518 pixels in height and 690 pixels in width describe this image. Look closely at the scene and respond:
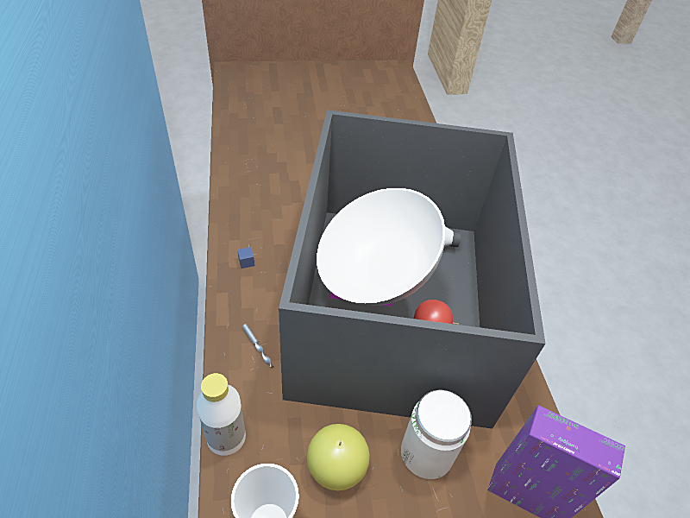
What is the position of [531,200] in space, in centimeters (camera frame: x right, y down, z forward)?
(83.4, -26.0, 243.5)

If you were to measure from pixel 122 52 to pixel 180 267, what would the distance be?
0.699 meters

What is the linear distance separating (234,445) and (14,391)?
272 millimetres

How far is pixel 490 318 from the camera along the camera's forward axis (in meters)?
0.821

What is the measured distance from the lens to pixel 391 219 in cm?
84.2

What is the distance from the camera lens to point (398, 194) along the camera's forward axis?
2.676 feet

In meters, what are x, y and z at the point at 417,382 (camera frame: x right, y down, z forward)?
(0.092, 0.159, 0.699)

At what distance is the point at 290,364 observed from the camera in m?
0.702

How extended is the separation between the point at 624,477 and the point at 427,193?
1221 mm

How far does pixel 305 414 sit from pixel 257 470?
15.6cm

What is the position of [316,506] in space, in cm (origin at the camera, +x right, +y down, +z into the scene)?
(-3.5, 31.1, 68.5)

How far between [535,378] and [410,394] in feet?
0.742

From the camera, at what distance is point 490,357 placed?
2.093 feet

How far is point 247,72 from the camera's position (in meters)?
1.349

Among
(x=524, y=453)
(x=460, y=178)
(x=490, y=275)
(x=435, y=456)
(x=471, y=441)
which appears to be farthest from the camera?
(x=460, y=178)

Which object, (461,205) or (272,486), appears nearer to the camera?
(272,486)

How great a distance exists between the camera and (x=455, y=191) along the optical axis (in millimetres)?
960

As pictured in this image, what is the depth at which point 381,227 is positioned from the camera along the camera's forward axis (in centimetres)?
84.9

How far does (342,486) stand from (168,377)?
0.788m

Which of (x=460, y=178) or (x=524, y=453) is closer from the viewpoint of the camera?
(x=524, y=453)

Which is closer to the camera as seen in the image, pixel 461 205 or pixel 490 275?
pixel 490 275

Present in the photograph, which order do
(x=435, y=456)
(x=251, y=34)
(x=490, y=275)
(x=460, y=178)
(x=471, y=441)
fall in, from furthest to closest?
(x=251, y=34) > (x=460, y=178) > (x=490, y=275) > (x=471, y=441) > (x=435, y=456)

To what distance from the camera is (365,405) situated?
2.496 ft
